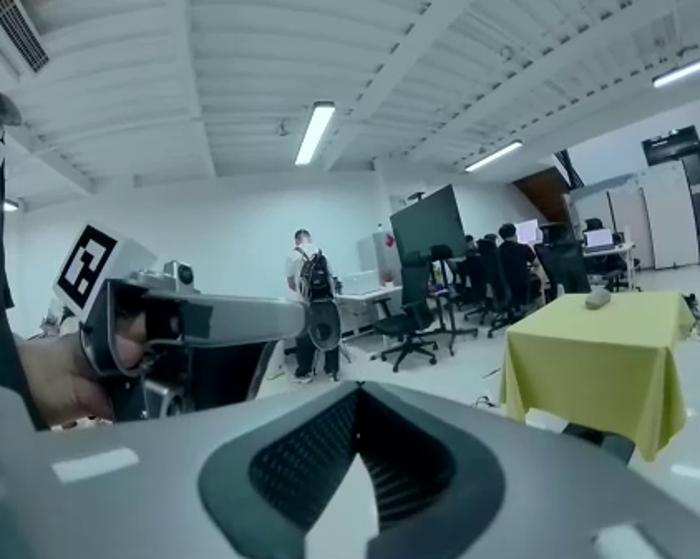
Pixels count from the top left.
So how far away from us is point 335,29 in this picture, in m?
About 1.394 m from the camera.
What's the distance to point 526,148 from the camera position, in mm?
I'd estimate 3698 mm.
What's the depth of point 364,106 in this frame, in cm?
Depth: 237.5 cm.
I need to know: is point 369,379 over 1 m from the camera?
yes
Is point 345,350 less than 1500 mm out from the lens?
no
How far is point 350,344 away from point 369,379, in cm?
About 116.4 cm.
